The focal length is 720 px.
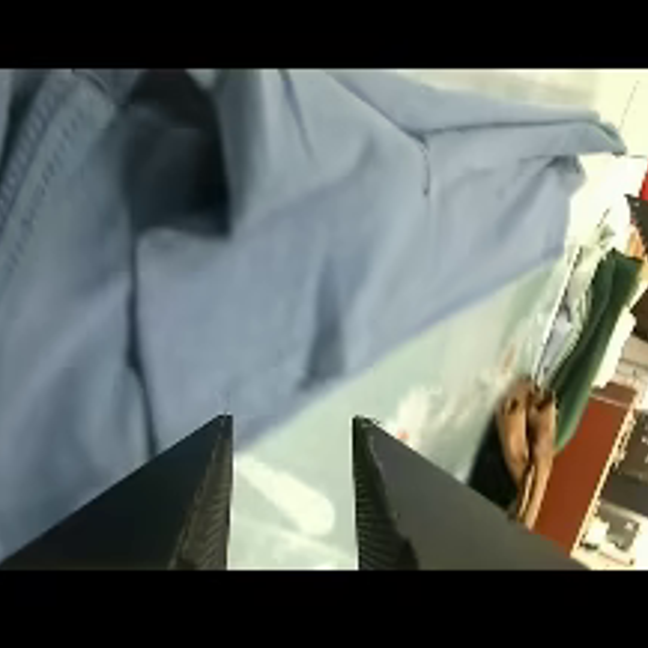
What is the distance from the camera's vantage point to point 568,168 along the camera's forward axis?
714mm

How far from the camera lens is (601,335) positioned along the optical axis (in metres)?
1.054

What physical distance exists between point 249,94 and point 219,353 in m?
0.108

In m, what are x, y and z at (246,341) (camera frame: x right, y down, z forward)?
(-0.034, 0.008, 0.318)

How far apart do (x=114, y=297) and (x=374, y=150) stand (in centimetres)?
16.6

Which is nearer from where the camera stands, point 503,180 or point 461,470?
point 503,180

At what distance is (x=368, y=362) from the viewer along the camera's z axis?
0.449 meters

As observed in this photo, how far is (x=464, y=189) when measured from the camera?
0.483 metres

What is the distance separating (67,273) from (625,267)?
95.1cm

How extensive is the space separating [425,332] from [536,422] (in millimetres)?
453

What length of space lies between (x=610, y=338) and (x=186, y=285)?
92.8 centimetres

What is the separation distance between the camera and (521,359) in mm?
870

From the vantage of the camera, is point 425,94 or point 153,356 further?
point 425,94

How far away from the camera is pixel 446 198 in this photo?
0.461 metres

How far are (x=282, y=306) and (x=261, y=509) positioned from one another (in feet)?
0.408

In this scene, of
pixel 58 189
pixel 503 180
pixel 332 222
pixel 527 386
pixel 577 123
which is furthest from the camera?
pixel 527 386

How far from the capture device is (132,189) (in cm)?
22.7

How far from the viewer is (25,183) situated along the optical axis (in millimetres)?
192

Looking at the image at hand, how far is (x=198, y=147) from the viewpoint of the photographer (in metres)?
0.246

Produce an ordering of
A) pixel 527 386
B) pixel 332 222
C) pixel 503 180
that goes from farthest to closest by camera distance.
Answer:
pixel 527 386 > pixel 503 180 > pixel 332 222

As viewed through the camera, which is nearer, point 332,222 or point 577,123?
point 332,222

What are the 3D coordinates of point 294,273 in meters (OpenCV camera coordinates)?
(-0.014, -0.023, 0.332)

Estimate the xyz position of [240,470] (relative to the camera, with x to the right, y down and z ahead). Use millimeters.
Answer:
(-42, 73, 355)
